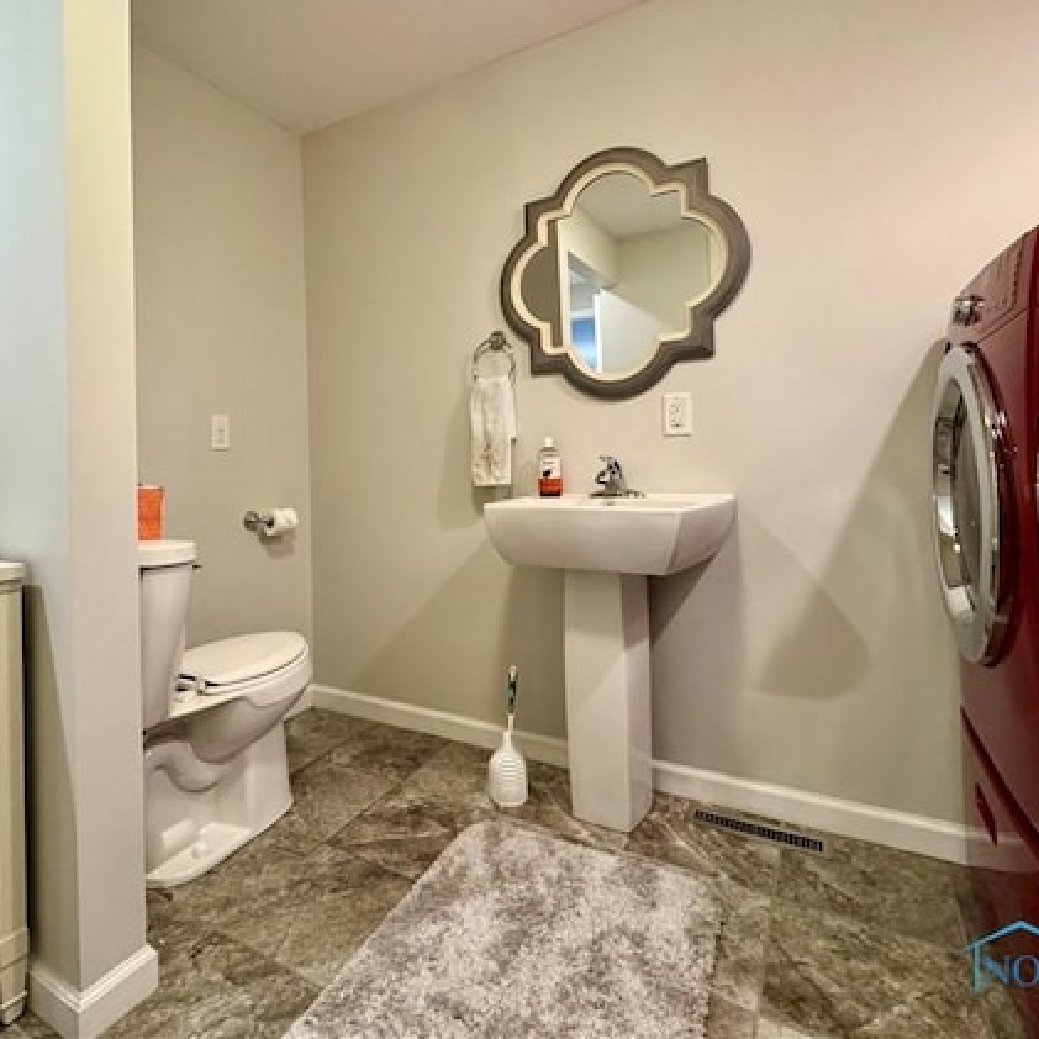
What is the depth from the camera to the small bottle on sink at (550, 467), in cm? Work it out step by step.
Edges: (550, 438), (550, 497)
Physical size parallel to the image plane ≈ 18.0 cm
Size in the image = 497 - 438 = 59 px
Focal length ≈ 620 px
Depth = focal length * physical size / size in the image = 620 * 18.0 / 59 = 189.2 cm
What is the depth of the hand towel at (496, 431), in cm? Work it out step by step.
Edges: (493, 374), (493, 488)
Physical size parallel to the image plane ≈ 36.4 cm
Size in the image = 488 - 374 = 114 px
Depth = focal length * physical size / size in the image = 620 * 36.4 / 114 = 198.0 cm
